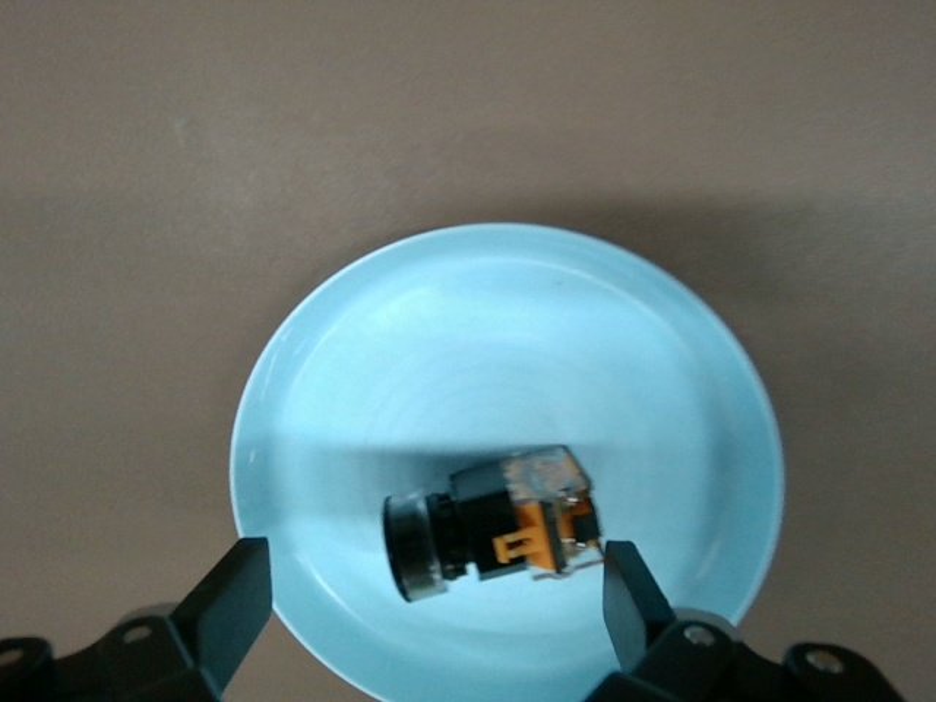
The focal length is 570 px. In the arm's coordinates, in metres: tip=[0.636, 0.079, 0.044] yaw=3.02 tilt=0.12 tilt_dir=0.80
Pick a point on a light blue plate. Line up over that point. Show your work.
Light blue plate: at (465, 344)
Where the gripper would land: (442, 551)
Offset right in the picture ≈ 0.007 m
Offset up in the picture ≈ 0.060 m
Picture right, in the arm's axes = (cos(yaw), sin(yaw)) = (cos(3.02), sin(3.02)) = (-0.993, 0.121)
Picture up, in the arm's axes = (-sin(yaw), cos(yaw)) = (-0.121, -0.993)
Move = offset right × picture right + offset up × picture up = 0.007 × (-0.993, 0.121) + 0.060 × (-0.121, -0.993) = (-0.014, -0.059) m
New position = tip + move = (0.636, 0.079) + (-0.014, -0.059) = (0.622, 0.020) m
Distance to move = √((-0.014)² + (-0.059)²) = 0.061 m
Already lined up (within 0.02 m)? 0.061 ≥ 0.02, so no
